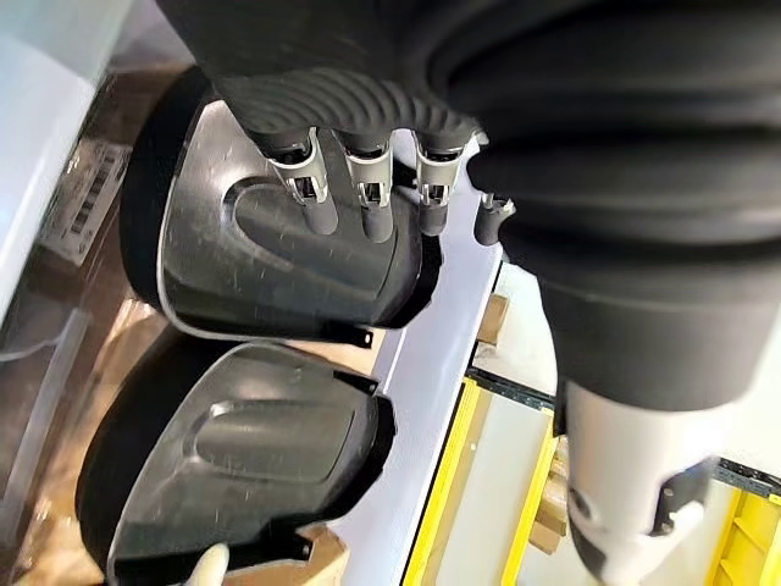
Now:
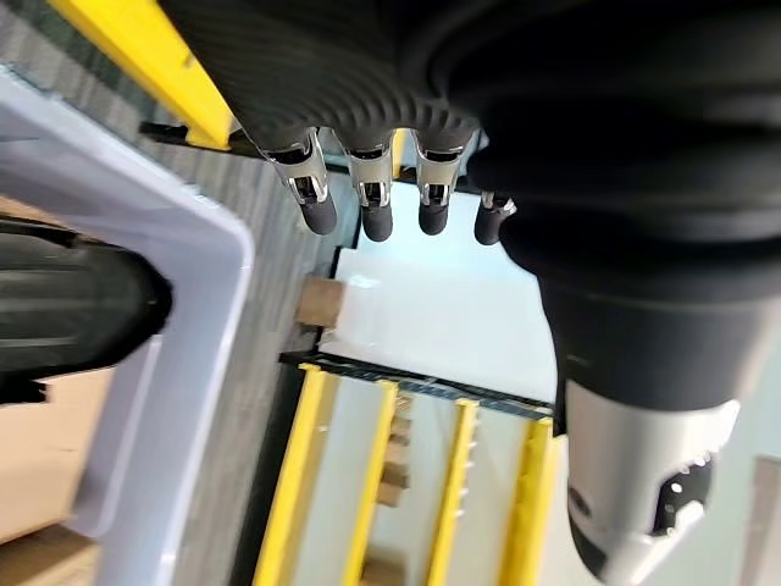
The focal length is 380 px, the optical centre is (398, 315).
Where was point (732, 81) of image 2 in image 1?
on the gripper
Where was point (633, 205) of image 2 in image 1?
on the gripper
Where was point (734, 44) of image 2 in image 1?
on the gripper
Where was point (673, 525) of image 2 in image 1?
on the gripper
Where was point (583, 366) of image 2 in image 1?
on the gripper
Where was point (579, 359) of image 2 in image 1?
on the gripper
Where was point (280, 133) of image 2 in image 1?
on the gripper
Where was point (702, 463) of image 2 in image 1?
on the gripper
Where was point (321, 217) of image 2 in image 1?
on the gripper
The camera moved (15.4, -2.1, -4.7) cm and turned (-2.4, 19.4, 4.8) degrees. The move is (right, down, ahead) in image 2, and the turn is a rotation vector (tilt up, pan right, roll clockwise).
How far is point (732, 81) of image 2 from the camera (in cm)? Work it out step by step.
Same point in image 1: it moves with the camera, so can't triangulate
Estimated depth: about 4.0 cm
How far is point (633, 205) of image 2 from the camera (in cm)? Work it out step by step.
Same point in image 1: it moves with the camera, so can't triangulate
Estimated depth: about 4.9 cm
